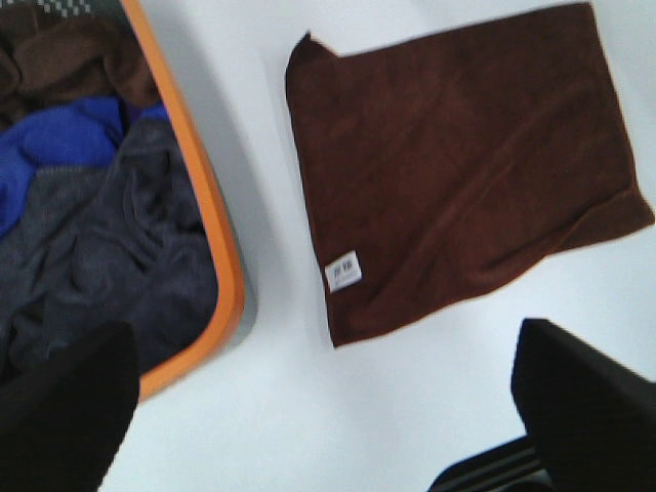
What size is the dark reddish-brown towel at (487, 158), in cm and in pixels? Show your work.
Physical span ≈ 32.2 cm
Edge pixels: (305, 194), (626, 132)
Apparent span = √((626 - 305)² + (194 - 132)²) = 327 px
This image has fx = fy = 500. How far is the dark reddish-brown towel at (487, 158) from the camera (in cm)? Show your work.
Distance = focal length · physical span / apparent span = 500 · 32.2 / 327 = 49.2 cm
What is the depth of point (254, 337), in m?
0.456
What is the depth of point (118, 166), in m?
0.425
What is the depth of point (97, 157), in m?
0.434
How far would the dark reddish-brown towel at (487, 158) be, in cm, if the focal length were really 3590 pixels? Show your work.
Distance = focal length · physical span / apparent span = 3590 · 32.2 / 327 = 353.5 cm
